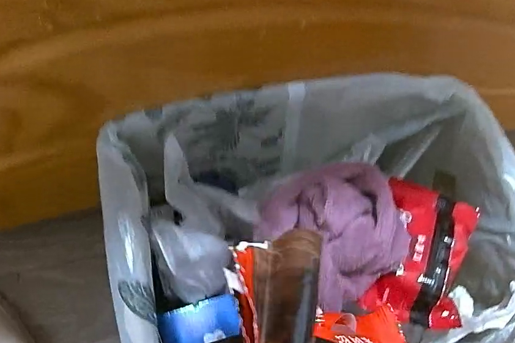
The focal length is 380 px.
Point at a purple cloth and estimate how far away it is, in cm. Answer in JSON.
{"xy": [338, 200], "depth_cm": 18.9}
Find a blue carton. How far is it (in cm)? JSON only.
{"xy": [212, 319], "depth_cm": 20.2}
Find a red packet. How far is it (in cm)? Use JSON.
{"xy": [440, 225], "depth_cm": 20.7}
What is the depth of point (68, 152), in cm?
19.7
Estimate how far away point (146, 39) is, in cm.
13.5
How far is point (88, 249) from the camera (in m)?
0.342
